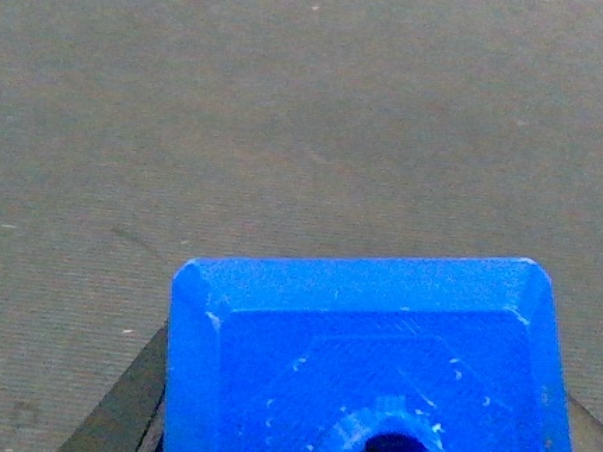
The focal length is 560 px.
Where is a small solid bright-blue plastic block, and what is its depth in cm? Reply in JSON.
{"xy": [335, 382], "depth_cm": 6.2}
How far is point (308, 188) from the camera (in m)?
0.340
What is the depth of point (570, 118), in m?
0.384
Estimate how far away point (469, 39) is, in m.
0.435
